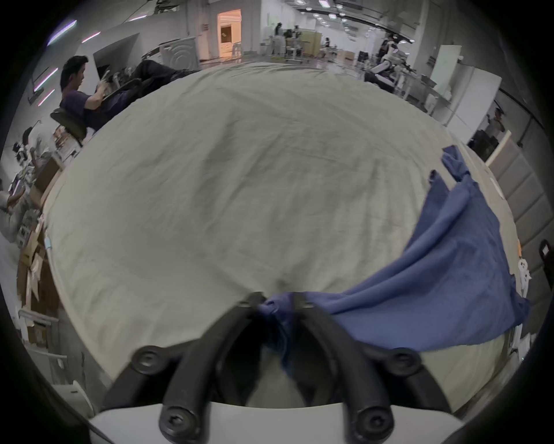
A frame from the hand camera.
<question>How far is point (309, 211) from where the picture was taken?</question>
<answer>About 147 mm.</answer>
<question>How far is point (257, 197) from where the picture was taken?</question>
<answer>About 153 mm.</answer>
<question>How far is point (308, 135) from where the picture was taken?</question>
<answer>About 209 mm.</answer>
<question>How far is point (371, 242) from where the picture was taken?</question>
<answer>About 135 mm.</answer>
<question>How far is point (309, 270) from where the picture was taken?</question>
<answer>About 122 mm.</answer>
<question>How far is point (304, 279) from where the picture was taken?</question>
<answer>About 118 mm.</answer>
